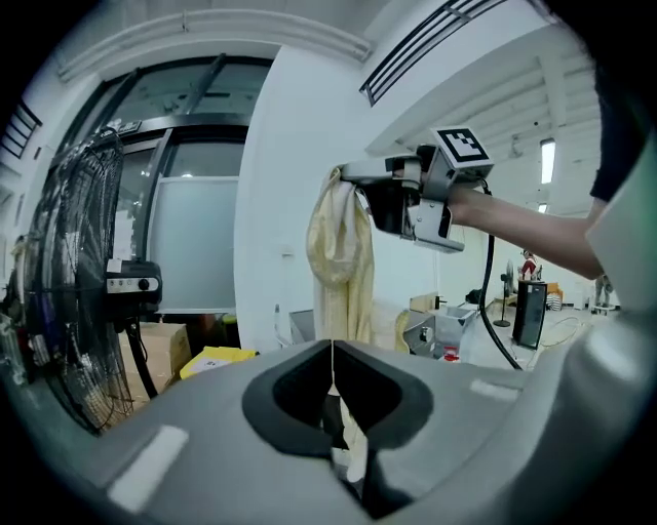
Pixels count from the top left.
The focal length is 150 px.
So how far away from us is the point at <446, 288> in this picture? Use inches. 87.8 in
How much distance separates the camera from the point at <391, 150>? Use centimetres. 147.6 cm
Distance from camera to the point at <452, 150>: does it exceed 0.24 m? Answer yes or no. No
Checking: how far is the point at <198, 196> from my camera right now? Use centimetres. 107.6 cm
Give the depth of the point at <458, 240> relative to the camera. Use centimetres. 256.2 cm
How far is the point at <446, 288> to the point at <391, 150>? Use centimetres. 224.6 cm
